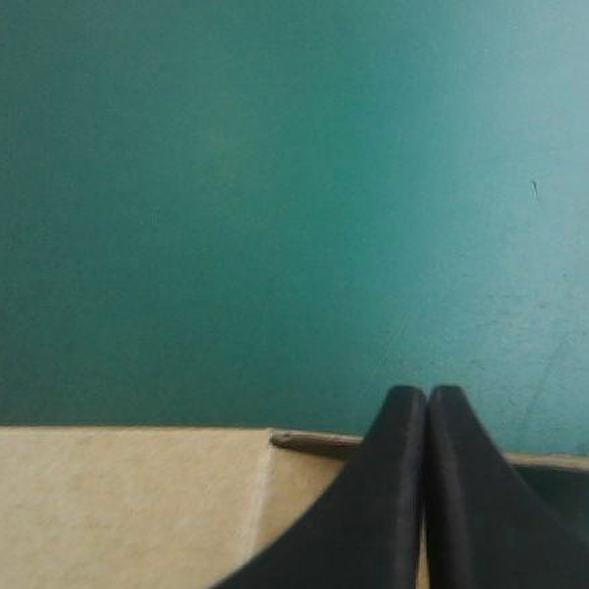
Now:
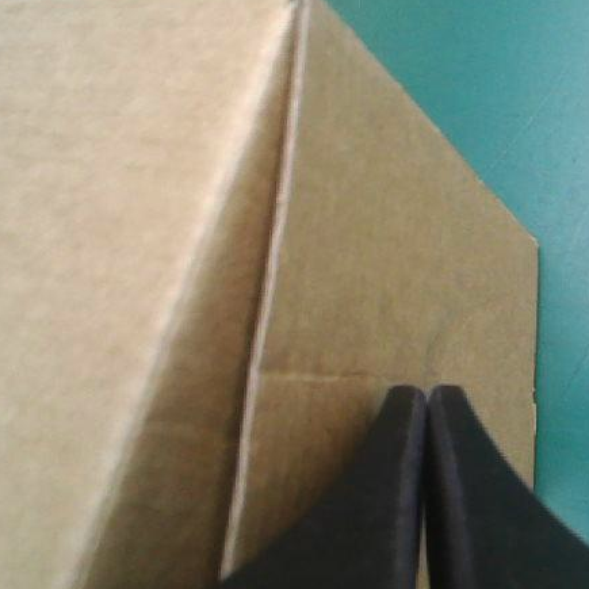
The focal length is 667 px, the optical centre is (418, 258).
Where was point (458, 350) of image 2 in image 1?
hidden
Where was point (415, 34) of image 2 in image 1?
[303, 276]
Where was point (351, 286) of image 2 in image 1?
hidden
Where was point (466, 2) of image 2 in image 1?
[339, 249]
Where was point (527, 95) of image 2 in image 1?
[393, 316]
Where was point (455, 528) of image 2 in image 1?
on the gripper
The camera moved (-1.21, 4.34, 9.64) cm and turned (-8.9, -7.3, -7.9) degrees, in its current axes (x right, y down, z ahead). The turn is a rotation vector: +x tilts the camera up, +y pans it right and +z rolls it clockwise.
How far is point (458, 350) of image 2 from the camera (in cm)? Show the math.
Same point in image 1: hidden, so can't triangulate
Estimated depth: about 17.1 cm
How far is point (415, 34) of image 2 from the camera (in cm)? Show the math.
Same point in image 1: (303, 276)
Lens distortion: small
Corrected for the turn = (303, 276) rotated by (8.9, 7.3, 7.9) degrees = (394, 162)
Disparity in y = 162 - 34 = 128 px
Pixels from centre = 162 - 258 = -96 px
Depth = (focal length * move down - pixels from centre * move ahead) / disparity = (667 * 4.34 - (-96) * 9.64) / 128 = (2894.78 - (-925.44)) / 128 = 3820.22 / 128 = 29.8 cm
